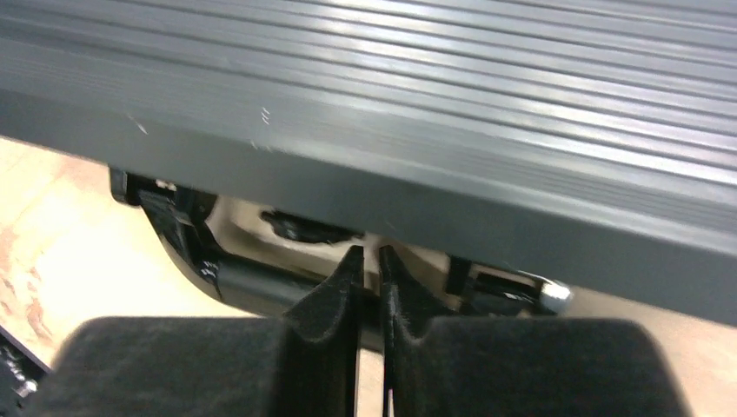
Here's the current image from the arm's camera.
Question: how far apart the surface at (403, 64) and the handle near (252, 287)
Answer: 112 mm.

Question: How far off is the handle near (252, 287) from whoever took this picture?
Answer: 150 mm.

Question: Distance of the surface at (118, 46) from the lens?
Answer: 80 mm.

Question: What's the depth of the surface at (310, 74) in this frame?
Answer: 73 mm.

